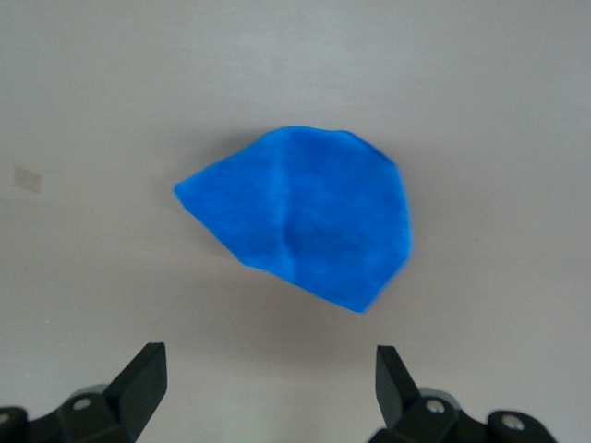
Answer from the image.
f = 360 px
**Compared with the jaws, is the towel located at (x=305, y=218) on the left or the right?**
Right

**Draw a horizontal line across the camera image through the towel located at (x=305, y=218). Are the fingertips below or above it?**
Below

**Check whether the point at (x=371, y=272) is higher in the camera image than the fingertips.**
Yes

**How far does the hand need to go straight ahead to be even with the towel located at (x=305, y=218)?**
Around 249 mm

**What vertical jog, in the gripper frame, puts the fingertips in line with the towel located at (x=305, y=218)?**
Up 37 mm

